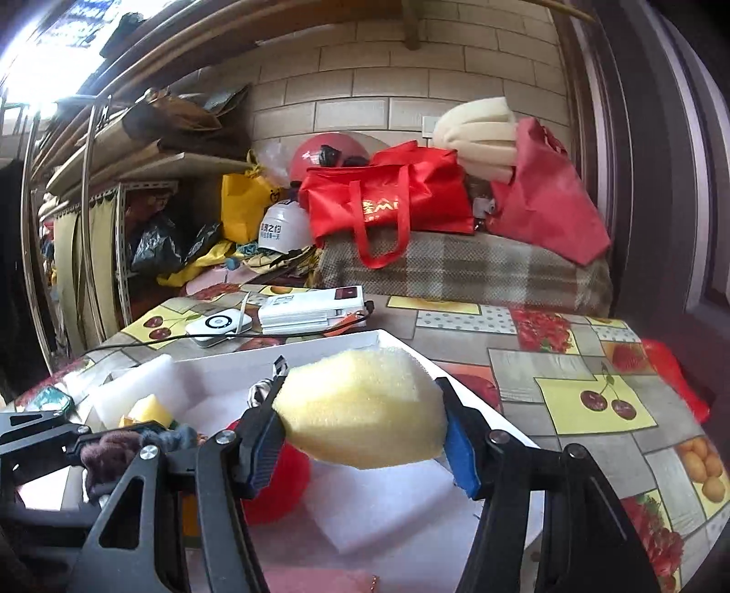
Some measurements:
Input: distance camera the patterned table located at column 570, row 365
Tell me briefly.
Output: 0.301 metres or so.
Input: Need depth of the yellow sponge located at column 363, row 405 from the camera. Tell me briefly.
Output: It's 0.079 metres away.
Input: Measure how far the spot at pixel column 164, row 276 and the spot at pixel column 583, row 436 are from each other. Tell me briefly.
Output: I'd say 1.182 metres.
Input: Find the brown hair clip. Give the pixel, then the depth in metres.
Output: I can't answer that: there isn't a brown hair clip in the photo.
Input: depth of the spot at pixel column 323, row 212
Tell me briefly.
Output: Roughly 0.612 metres from the viewpoint.
